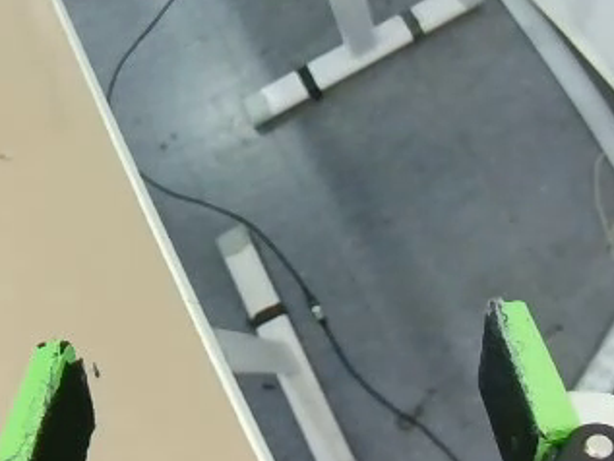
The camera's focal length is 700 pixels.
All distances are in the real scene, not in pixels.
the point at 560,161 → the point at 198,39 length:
0.8m
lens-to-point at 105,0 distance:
1.5m
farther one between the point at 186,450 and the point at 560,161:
The point at 560,161
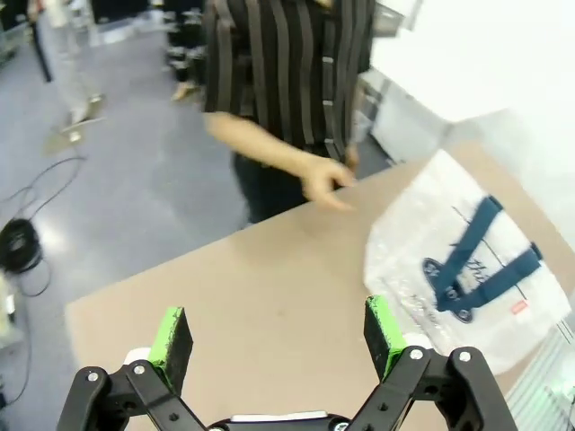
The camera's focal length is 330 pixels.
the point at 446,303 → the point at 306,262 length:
0.3m
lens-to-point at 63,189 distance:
1.8m
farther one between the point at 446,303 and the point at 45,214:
The point at 45,214
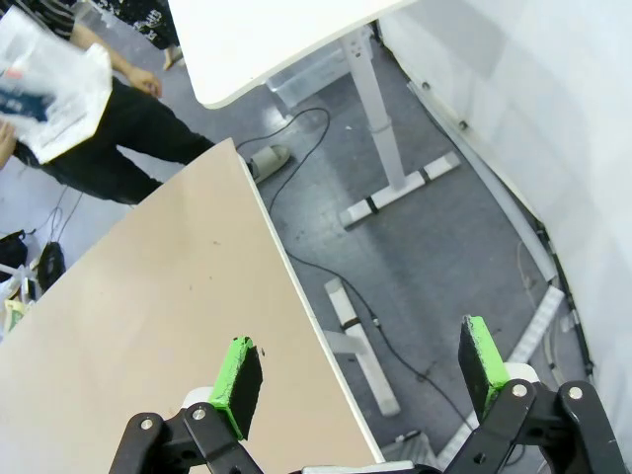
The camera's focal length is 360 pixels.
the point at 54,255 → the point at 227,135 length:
1.4m
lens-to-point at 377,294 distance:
1.3m
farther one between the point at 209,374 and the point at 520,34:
The point at 520,34
